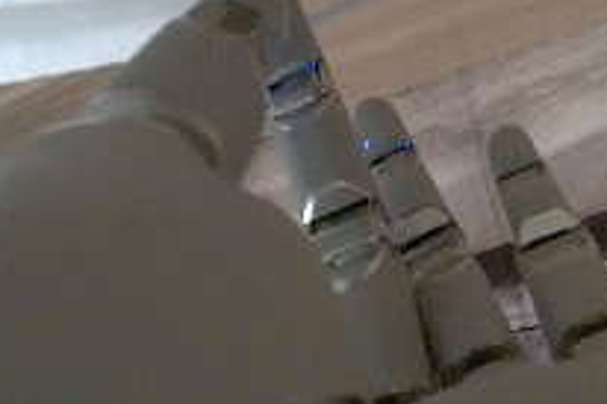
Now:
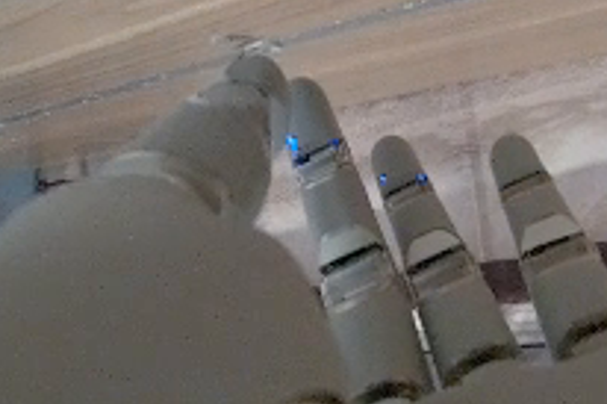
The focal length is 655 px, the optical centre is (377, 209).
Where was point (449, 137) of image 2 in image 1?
[452, 125]
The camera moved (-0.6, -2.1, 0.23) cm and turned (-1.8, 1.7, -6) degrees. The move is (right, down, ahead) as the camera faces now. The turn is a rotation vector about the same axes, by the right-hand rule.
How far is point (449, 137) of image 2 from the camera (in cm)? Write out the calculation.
In image 1: (452, 125)
Lens distortion: small, but non-square pixels can throw off triangulation
Estimated depth: about 58.2 cm
